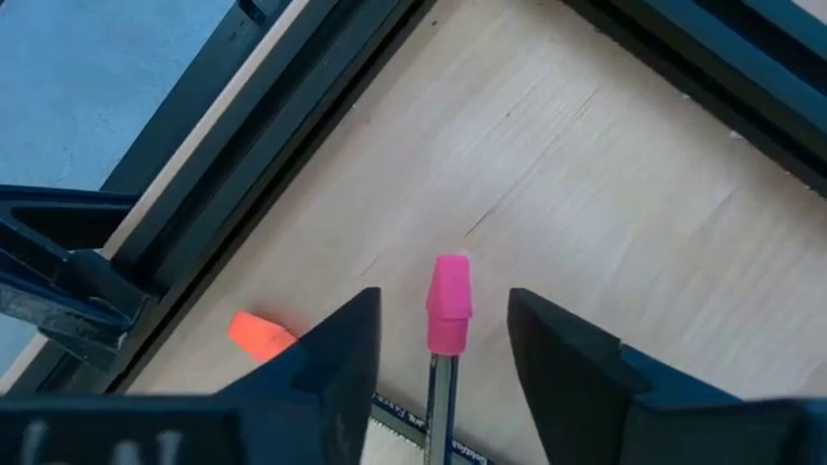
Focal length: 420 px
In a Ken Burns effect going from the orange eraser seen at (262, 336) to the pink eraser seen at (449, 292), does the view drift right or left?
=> Right.
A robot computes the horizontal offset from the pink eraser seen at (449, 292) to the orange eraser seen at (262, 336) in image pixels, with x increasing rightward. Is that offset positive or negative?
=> Negative.
